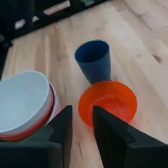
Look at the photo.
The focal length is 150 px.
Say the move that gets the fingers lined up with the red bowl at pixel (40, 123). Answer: left: 6.0 cm; down: 10.2 cm
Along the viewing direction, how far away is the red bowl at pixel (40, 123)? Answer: roughly 26.9 cm
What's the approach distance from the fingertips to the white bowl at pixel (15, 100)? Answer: roughly 22.8 cm
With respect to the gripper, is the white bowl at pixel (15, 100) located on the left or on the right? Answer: left
